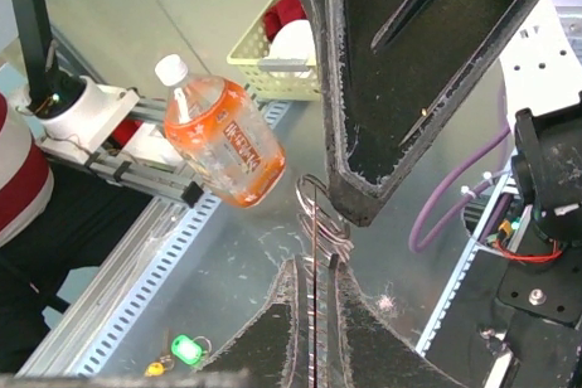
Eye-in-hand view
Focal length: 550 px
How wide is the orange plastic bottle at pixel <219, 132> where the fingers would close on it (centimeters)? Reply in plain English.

The true width of the orange plastic bottle at pixel <219, 132> is 9.9cm.

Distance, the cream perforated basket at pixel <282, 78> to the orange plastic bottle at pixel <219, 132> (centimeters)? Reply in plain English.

The distance of the cream perforated basket at pixel <282, 78> from the orange plastic bottle at pixel <219, 132> is about 18.6cm.

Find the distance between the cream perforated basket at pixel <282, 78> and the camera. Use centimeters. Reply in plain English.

The camera sees the cream perforated basket at pixel <282, 78> at a depth of 74.5cm.

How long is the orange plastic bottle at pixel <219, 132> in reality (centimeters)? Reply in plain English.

The real-world length of the orange plastic bottle at pixel <219, 132> comes to approximately 19.6cm.

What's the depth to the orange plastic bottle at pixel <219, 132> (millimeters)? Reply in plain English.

The z-distance from the camera to the orange plastic bottle at pixel <219, 132> is 595mm.

